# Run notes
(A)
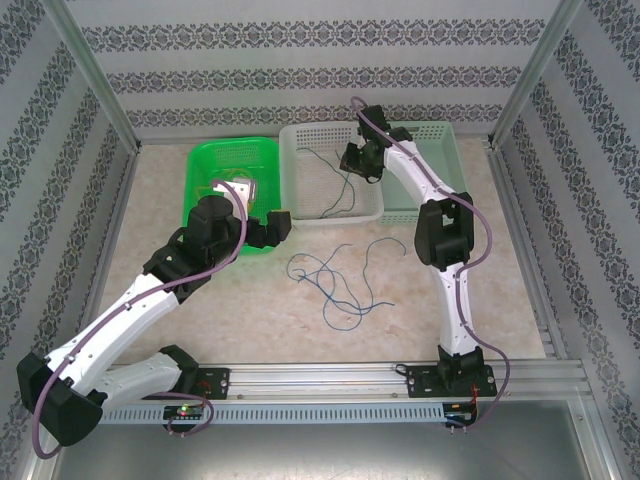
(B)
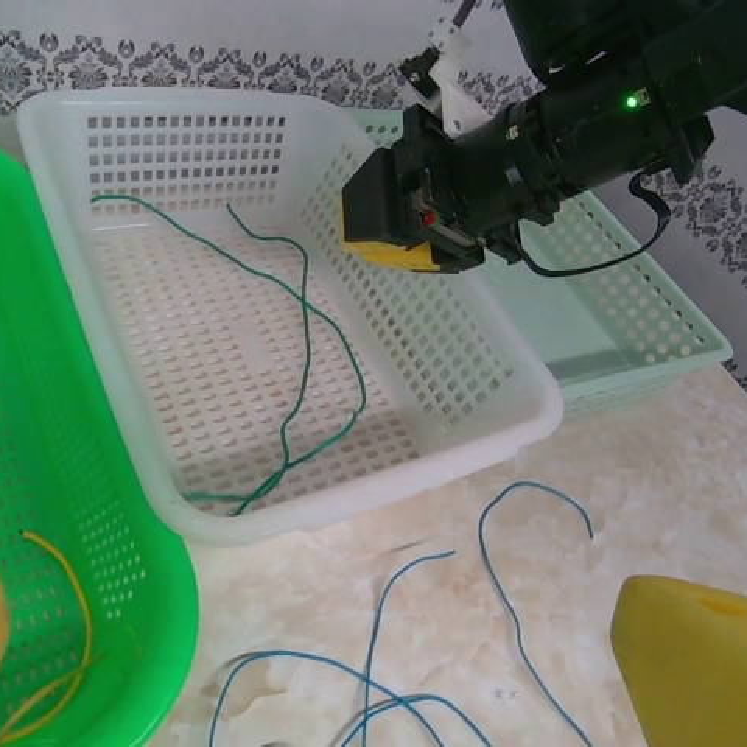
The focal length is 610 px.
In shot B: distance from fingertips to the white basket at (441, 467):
23.5 cm.
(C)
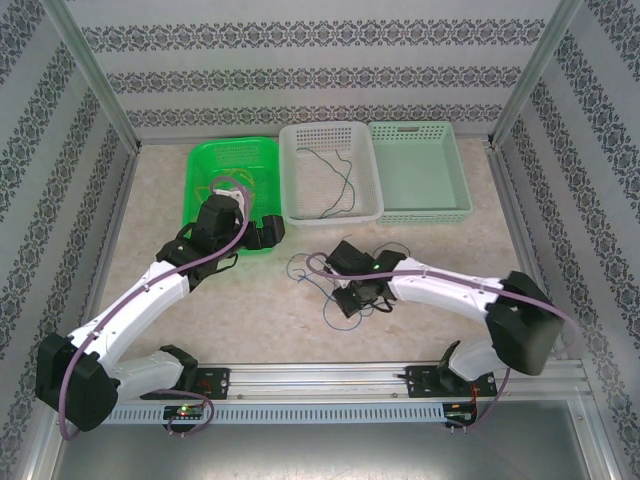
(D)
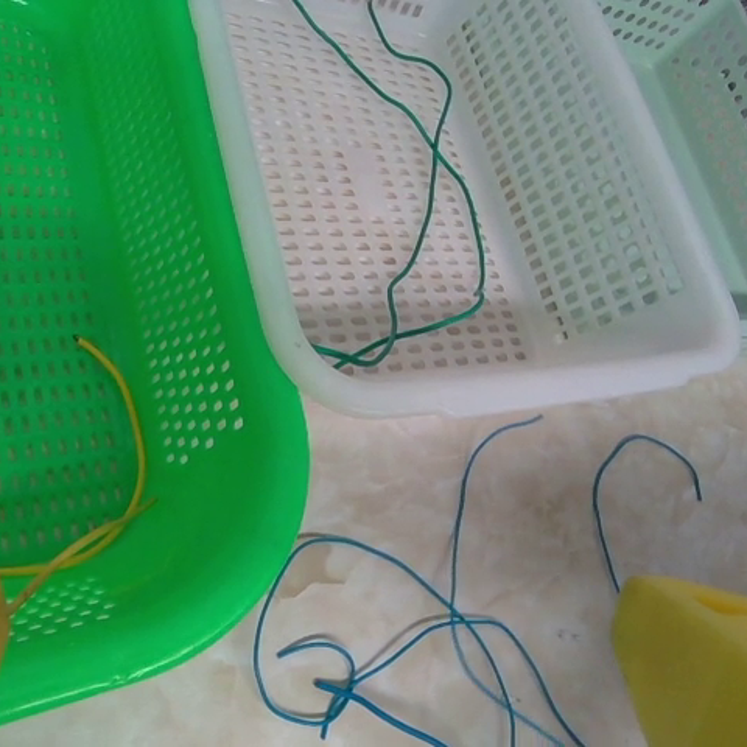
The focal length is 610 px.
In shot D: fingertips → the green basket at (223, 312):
14.1 cm.
